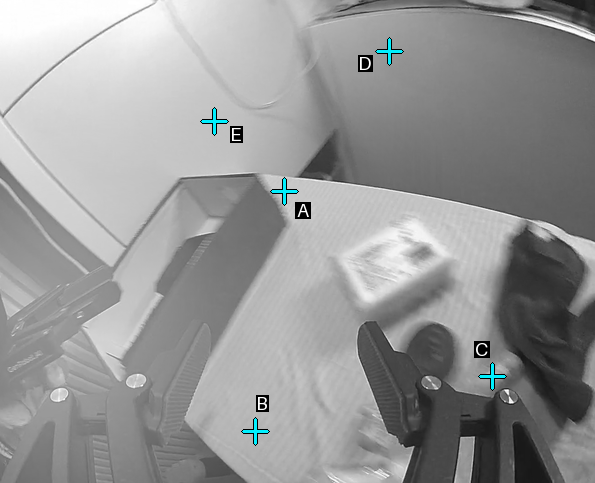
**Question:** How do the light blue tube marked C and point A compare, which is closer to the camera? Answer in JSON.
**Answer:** {"result": "light blue tube marked C"}

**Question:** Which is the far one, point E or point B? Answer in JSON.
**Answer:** {"result": "point E"}

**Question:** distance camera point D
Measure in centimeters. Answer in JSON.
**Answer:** {"result_cm": 50.0}

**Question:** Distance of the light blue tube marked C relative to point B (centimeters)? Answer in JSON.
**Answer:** {"result_cm": 23.1}

